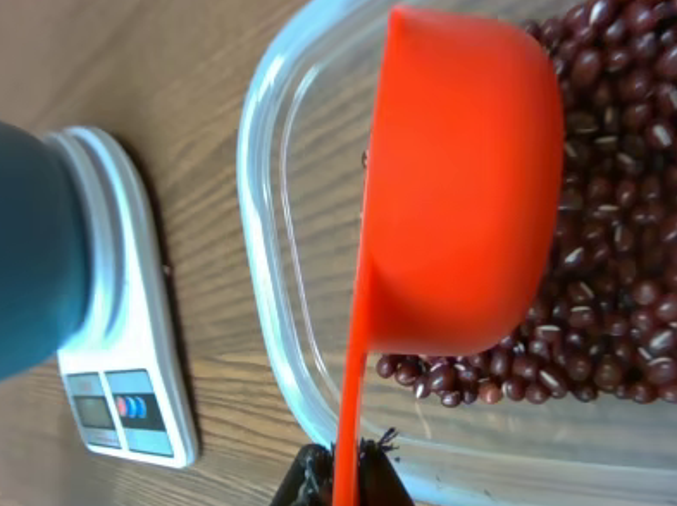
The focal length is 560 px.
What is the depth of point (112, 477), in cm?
43.1
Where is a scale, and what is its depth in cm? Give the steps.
Pixel: (116, 358)
Edge pixels: (74, 128), (139, 459)
Span in pixels = sqrt((139 - 74)^2 + (459 - 128)^2) = 337 px
Physical span: about 21.2 cm
Distance from the camera = focal length * physical span / span in pixels = 560 * 21.2 / 337 = 35.2 cm
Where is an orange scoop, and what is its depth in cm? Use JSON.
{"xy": [465, 152], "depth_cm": 9.2}
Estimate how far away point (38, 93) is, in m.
0.46
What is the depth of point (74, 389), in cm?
40.6
